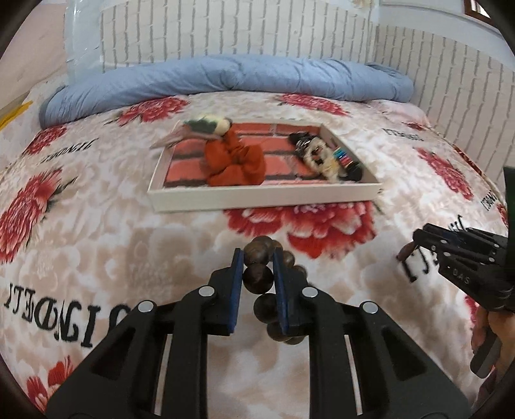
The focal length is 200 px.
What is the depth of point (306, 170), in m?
0.327
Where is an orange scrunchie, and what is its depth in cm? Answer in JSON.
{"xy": [235, 163], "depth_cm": 26.1}
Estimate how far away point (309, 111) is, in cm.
55.9
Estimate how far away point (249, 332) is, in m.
0.148
